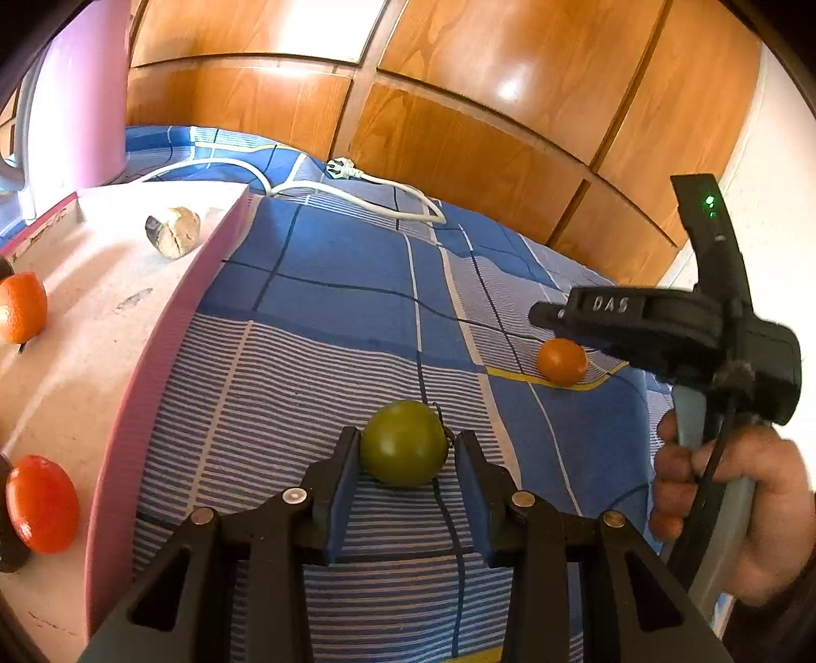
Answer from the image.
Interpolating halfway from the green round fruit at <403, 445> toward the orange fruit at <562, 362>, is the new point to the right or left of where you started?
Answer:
Right.
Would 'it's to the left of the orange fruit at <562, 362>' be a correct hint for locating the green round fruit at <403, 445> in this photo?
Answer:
Yes.
